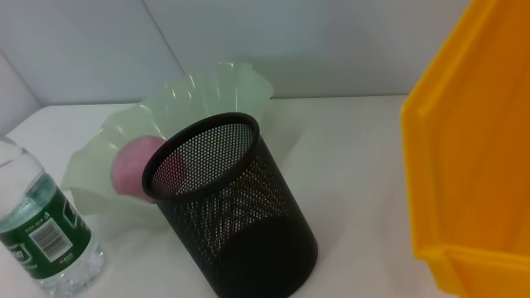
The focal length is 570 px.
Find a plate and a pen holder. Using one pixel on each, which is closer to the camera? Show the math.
Plate: at (206, 96), depth ≈ 60.1 cm
Pen holder: at (239, 225), depth ≈ 34.4 cm
Comparison: 34.4 < 60.1
Closer to the camera: pen holder
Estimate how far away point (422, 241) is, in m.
0.270
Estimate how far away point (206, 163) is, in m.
0.400
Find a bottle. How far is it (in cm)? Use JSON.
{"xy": [20, 210], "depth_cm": 43.8}
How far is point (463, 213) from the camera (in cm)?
28.7
